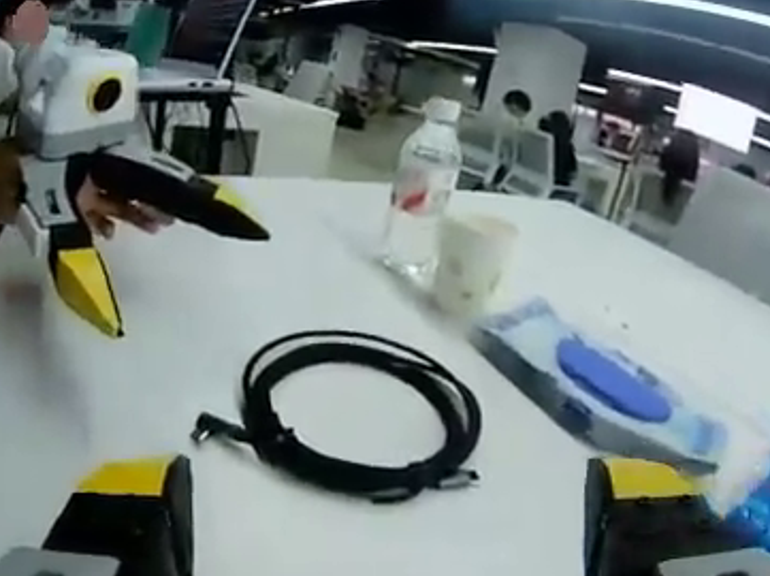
Question: I'd like the distance from the camera to the white paper cup at (474, 242). I need it in inches. Just the number.
Answer: 14.1

Question: How wide must the gripper open to fit around the white paper cup at (474, 242) in inches? Just the number.
Answer: 2.2

Question: how long the white paper cup at (474, 242) in real life
I need it in inches. Just the number.
Answer: 3.7

